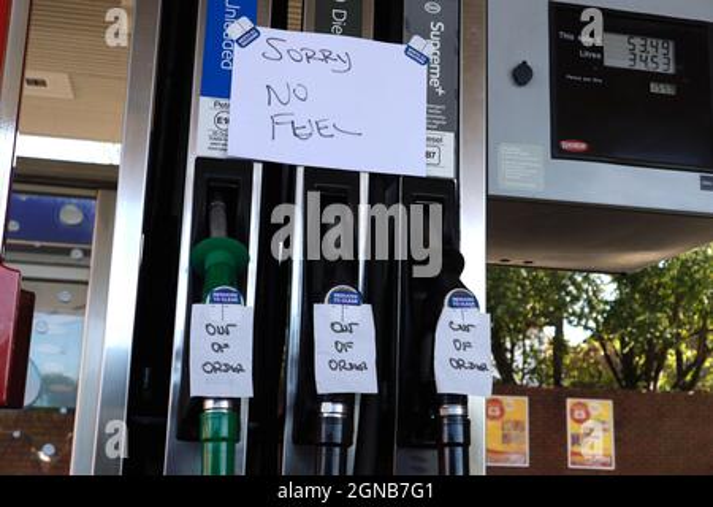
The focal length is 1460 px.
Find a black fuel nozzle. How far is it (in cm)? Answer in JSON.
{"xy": [447, 403], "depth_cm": 217.3}
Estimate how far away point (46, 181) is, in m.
2.96
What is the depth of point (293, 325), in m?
2.22
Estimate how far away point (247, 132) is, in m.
2.26
